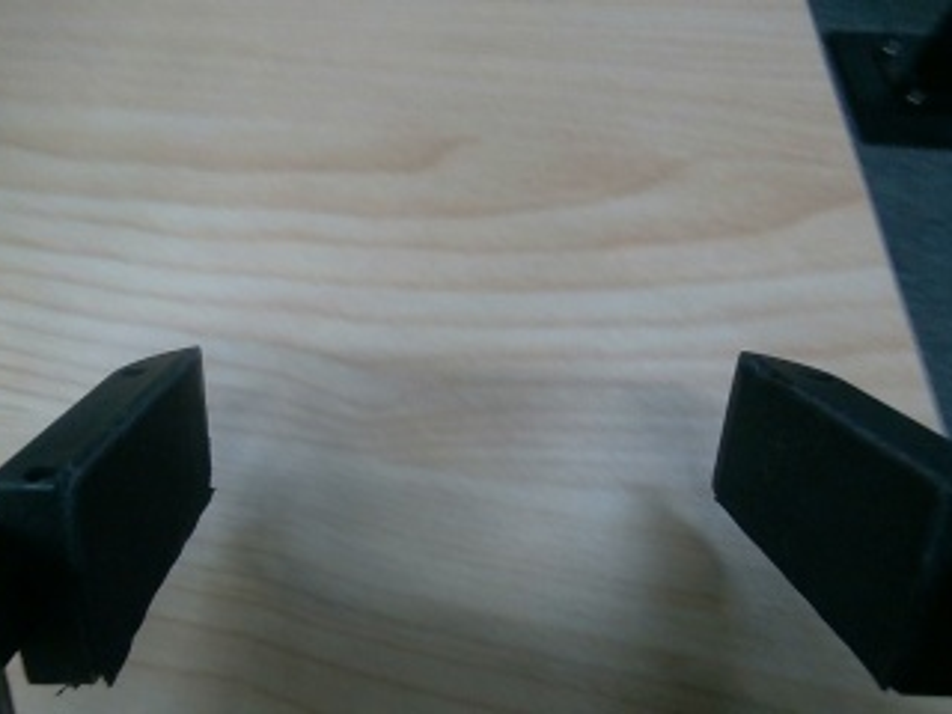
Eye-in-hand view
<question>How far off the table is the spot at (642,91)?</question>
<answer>0.0 cm</answer>
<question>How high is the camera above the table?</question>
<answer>10.6 cm</answer>
